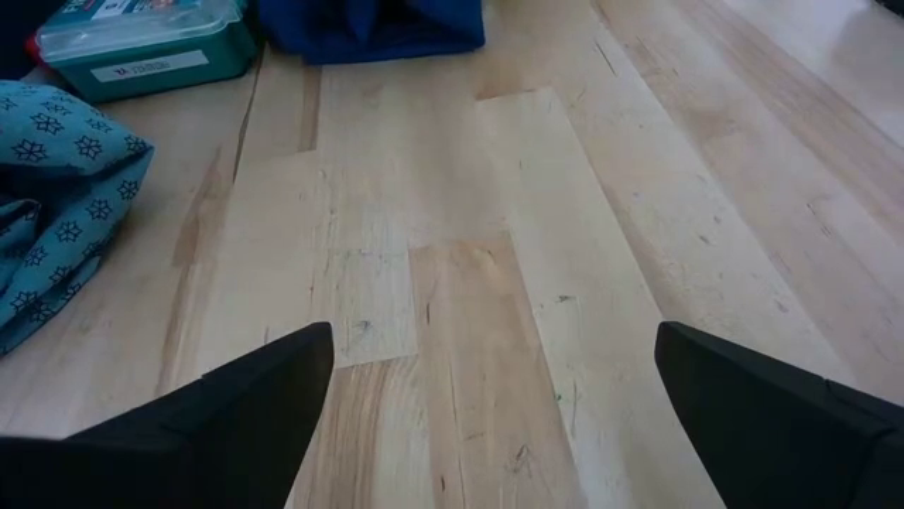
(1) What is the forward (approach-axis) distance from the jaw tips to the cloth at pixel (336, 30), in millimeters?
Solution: About 212 millimeters, forward only.
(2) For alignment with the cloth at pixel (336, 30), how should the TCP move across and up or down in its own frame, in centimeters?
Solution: Go 8.4 centimeters left and 9.2 centimeters up.
